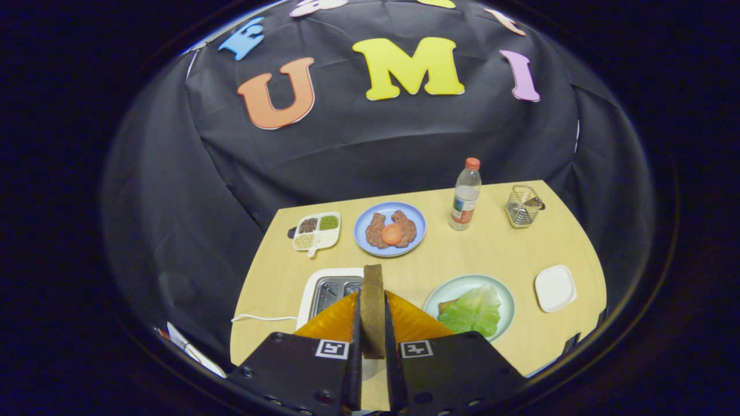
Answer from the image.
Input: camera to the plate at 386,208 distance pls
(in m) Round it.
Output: 0.59 m.
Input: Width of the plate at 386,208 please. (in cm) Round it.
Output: Probably around 20 cm.
